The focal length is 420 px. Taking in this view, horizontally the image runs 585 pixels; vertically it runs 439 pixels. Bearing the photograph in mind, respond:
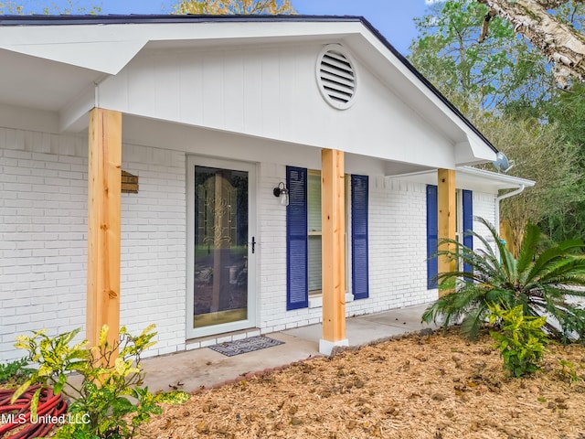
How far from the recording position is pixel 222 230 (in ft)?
16.0

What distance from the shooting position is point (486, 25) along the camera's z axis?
3.87m

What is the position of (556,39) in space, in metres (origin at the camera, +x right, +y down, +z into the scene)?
(1.65, -1.13, 2.62)

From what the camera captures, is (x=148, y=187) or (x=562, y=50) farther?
(x=148, y=187)

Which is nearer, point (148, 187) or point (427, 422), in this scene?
point (427, 422)

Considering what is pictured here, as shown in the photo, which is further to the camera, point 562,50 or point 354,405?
point 354,405

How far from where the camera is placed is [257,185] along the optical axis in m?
5.14

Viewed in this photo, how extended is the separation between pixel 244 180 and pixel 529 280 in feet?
11.6

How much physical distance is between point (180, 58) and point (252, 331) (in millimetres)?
3135

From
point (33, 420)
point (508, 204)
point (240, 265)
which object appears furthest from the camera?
point (508, 204)

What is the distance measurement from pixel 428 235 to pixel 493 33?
1605 centimetres

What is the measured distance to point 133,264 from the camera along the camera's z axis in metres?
4.12

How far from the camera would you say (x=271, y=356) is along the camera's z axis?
4176 millimetres

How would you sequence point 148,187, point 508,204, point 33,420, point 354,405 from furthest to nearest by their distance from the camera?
1. point 508,204
2. point 148,187
3. point 354,405
4. point 33,420

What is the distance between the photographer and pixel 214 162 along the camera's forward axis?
4.78 metres

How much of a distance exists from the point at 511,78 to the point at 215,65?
1840 cm

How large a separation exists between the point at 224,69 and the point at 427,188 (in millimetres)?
5137

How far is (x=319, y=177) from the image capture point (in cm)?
594

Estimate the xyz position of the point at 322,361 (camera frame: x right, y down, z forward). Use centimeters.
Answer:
(29, 137, 402)

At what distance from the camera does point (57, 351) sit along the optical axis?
6.15 feet

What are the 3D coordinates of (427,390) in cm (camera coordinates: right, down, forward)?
(106, 135, 329)

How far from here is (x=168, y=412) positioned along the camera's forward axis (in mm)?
2877

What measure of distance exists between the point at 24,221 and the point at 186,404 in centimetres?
206
